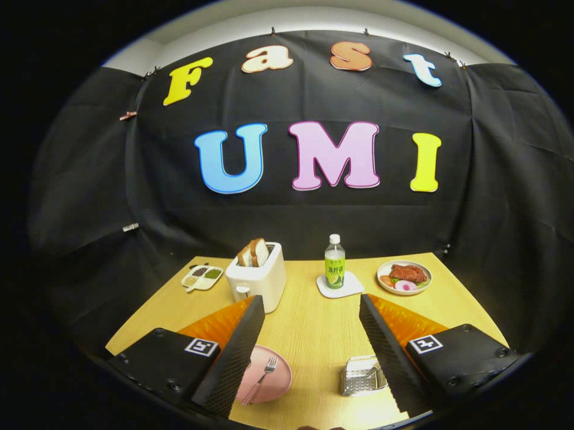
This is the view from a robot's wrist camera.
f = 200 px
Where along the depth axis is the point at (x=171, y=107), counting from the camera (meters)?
Around 0.722 meters.
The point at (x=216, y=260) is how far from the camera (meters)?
Around 0.861 meters.
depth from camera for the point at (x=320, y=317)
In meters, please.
Around 0.455 meters.
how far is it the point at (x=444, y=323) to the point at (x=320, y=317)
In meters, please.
Around 0.349 meters.
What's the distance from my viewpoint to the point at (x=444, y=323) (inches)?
Around 11.8 inches.
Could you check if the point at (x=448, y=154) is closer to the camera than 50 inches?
Yes.
